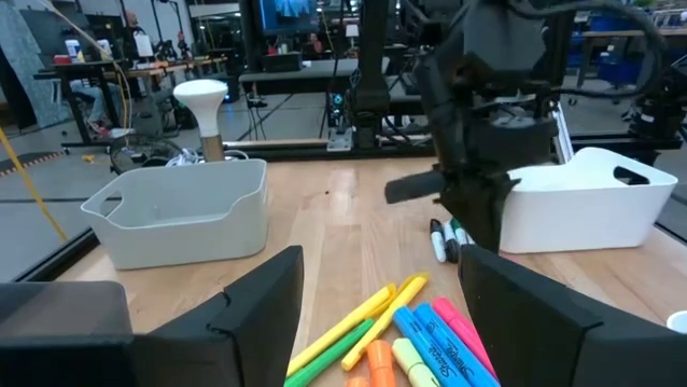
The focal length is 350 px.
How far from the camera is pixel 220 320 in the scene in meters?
0.06

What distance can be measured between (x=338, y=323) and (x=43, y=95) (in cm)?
477.1

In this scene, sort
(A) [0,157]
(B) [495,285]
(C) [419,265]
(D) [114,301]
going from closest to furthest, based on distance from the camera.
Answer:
(B) [495,285] < (D) [114,301] < (C) [419,265] < (A) [0,157]

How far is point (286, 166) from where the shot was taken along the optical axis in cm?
73.1

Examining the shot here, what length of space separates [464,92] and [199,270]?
341 millimetres

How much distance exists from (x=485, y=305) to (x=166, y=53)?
4.13 meters

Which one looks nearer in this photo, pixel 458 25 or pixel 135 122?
pixel 458 25

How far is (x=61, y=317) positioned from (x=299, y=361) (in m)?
0.19

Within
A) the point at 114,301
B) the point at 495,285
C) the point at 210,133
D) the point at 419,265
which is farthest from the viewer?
the point at 210,133

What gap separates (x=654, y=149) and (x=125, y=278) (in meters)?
0.96

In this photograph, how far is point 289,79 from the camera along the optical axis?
1.13 m

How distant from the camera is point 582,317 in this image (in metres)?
0.06

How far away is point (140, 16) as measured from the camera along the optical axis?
384.0 cm

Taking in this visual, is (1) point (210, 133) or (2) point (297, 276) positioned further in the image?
(1) point (210, 133)

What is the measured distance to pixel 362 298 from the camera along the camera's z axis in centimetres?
34.8

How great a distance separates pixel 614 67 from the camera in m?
3.53

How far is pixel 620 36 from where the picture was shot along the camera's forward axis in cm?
343.9

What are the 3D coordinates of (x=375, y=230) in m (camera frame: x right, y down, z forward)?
(0.043, 0.050, 0.473)

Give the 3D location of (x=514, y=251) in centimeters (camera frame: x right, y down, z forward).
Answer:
(19.9, 6.8, 40.2)

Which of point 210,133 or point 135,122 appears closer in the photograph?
point 210,133

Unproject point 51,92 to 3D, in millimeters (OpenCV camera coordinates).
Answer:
(-3102, -1075, 3696)

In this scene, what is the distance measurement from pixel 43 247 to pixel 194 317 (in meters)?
2.63

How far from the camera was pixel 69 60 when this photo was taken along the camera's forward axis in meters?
3.18
